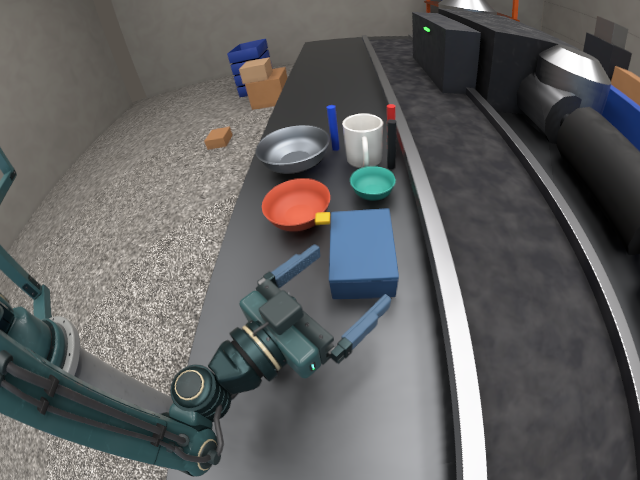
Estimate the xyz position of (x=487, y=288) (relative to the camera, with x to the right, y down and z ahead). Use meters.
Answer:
(0.250, 0.072, 0.396)

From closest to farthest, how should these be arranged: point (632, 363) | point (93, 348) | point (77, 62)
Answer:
point (632, 363), point (93, 348), point (77, 62)

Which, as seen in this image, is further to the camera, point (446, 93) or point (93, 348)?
point (93, 348)

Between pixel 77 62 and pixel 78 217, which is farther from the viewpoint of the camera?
pixel 77 62

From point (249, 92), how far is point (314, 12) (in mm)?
1989

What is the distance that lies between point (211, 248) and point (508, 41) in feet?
5.822

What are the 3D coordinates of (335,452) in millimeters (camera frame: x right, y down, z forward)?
(20, 267, 312)

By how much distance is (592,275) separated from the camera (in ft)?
1.149

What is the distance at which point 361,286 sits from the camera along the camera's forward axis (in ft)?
1.411

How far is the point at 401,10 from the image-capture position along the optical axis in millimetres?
3408

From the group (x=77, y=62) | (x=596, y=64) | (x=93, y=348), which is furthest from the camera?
(x=77, y=62)

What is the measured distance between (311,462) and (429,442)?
0.496 ft

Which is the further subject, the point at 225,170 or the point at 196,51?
the point at 196,51

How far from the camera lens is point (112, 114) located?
4.029 metres

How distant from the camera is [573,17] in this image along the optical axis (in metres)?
2.224

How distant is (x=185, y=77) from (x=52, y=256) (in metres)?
3.801

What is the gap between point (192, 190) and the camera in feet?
7.181

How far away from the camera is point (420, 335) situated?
1.324 feet

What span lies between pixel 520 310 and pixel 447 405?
173 millimetres

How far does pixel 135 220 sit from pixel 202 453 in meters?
2.316

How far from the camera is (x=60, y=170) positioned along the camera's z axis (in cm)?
305.3

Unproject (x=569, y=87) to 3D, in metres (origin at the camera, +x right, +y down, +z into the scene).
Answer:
(0.706, -0.431, 0.562)

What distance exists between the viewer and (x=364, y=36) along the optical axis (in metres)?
1.476
